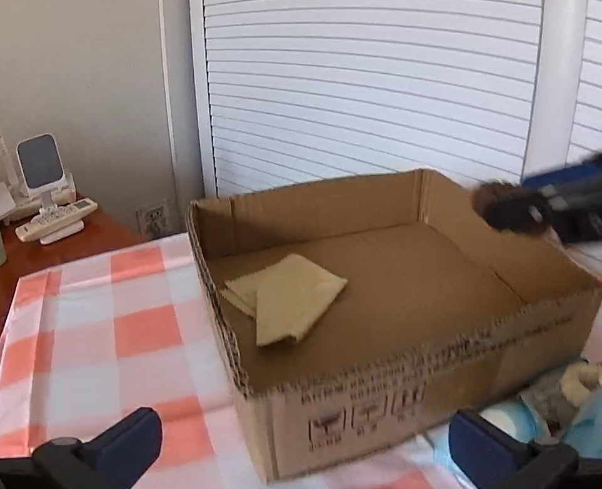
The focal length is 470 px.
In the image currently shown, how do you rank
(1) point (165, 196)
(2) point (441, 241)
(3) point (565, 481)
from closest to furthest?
(3) point (565, 481)
(2) point (441, 241)
(1) point (165, 196)

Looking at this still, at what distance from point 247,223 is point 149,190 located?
0.70m

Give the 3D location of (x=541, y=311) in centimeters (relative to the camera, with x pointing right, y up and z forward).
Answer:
(14.3, -3.6, 24.8)

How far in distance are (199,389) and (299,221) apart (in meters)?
0.20

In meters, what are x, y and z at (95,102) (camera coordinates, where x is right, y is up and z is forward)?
(-0.424, 0.307, 0.879)

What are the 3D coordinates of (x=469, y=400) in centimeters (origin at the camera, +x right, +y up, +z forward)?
(10.4, -9.4, 26.2)

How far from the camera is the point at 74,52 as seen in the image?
0.80 meters

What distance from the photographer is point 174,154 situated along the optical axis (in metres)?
1.05

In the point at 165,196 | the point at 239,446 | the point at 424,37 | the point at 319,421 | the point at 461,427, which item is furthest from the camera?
the point at 165,196

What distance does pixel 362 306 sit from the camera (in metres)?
0.36

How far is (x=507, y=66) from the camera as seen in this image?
0.52 m

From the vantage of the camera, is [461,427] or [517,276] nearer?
[461,427]

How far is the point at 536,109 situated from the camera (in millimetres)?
474

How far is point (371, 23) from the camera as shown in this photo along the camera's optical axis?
2.087ft

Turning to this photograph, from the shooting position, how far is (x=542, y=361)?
0.898ft

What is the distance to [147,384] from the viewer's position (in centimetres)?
31.0

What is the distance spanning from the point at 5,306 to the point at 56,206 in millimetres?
257

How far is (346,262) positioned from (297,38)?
49.6 cm

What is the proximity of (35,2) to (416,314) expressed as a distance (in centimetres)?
87.3

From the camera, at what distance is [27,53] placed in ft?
2.40

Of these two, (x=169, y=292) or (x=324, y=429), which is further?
(x=169, y=292)

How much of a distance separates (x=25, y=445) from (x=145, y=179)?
2.796 feet

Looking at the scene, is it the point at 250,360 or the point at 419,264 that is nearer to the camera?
the point at 250,360
